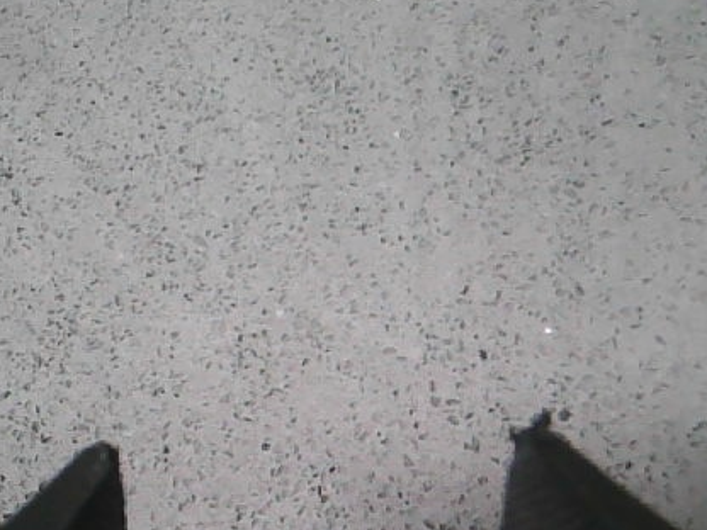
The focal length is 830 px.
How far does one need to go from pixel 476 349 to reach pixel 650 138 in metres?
0.088

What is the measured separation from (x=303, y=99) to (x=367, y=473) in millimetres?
138

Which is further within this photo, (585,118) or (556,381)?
(585,118)

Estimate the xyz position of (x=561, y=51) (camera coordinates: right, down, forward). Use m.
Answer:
(0.070, -0.072, 0.287)

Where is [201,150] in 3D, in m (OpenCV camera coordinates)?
(-0.055, -0.041, 0.297)

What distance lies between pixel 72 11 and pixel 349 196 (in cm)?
15.9

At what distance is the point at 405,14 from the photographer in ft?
1.013

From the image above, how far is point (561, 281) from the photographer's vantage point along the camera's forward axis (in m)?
0.246

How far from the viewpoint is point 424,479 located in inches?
8.91

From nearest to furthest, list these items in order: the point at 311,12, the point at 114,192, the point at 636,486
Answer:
the point at 636,486
the point at 114,192
the point at 311,12

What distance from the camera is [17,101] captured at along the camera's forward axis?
32.6 cm

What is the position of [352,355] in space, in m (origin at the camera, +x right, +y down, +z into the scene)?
(0.000, 0.027, 0.247)

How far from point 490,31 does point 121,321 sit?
162 mm

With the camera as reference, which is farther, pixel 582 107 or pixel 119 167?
pixel 119 167

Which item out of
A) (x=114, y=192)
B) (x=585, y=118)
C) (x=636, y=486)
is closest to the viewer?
(x=636, y=486)

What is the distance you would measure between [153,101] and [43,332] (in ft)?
0.319

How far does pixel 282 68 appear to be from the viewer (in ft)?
1.009

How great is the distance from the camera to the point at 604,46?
0.284m

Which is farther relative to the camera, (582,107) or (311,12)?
(311,12)

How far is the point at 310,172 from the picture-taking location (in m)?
0.283

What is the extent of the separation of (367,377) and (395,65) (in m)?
0.118

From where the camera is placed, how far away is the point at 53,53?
33.6 cm

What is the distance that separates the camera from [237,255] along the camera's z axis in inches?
10.71
